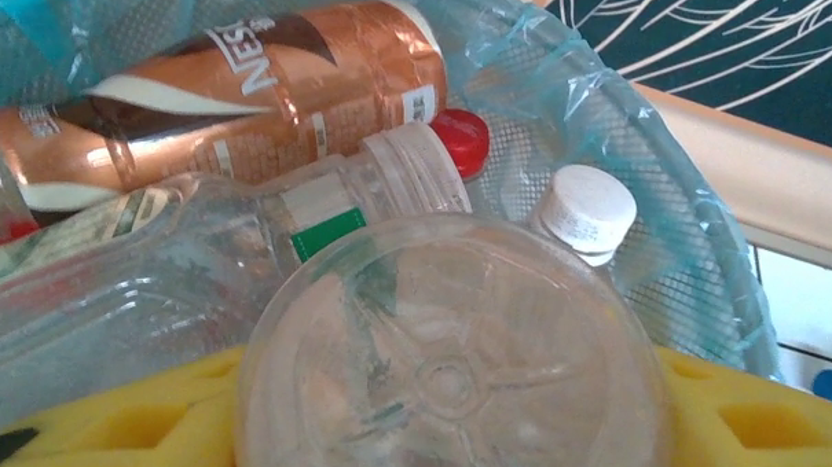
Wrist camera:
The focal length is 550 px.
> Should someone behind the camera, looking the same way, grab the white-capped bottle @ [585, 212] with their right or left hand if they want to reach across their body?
left
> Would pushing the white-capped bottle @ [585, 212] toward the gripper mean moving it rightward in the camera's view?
no
